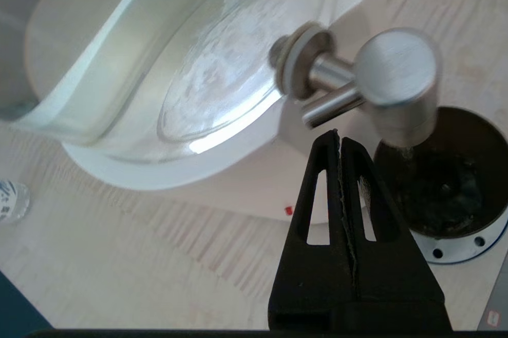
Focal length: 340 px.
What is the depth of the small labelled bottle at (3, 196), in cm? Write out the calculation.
Real size ≈ 7.0 cm
Opposite edges: (3, 179), (3, 223)
Size in the image = 223 - 179 = 44 px
Distance from the camera = focal length * real size / size in the image = 340 * 7.0 / 44 = 54.1 cm
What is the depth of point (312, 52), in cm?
12.8
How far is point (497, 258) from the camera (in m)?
0.303
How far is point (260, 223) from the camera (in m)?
0.397
